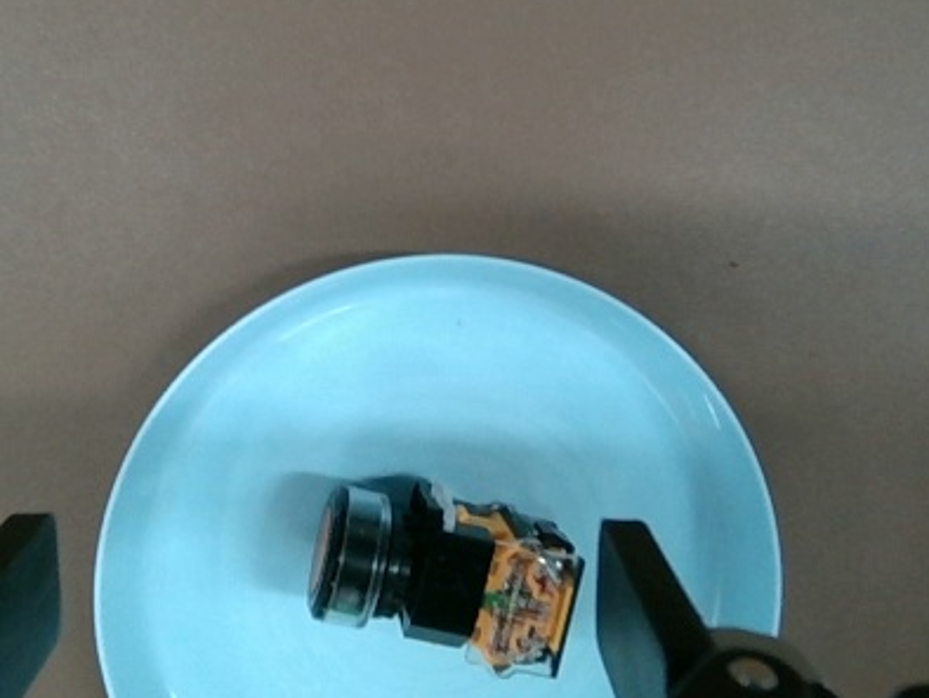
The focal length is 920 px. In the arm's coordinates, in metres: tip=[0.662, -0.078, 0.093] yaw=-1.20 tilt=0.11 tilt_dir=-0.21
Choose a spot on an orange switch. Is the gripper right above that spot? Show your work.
Orange switch: pixel (449, 578)
Where the gripper would land: (329, 443)
Offset right in the image ≈ 0.030 m
Offset up in the image ≈ -0.029 m
Image right, in the arm's axes = (cos(yaw), sin(yaw)) = (cos(-1.20), sin(-1.20)) = (0.362, -0.932)
Image up, in the arm's axes = (-sin(yaw), cos(yaw)) = (0.932, 0.362)
Move = offset right × image right + offset up × image up = 0.030 × (0.362, -0.932) + (-0.029) × (0.932, 0.362) = (-0.016, -0.038) m
Goal = tip + move = (0.662, -0.078) + (-0.016, -0.038) = (0.646, -0.116) m
Distance to move = √((-0.016)² + (-0.038)²) = 0.041 m
Lined up (within 0.02 m)? 0.041 ≥ 0.02, so no
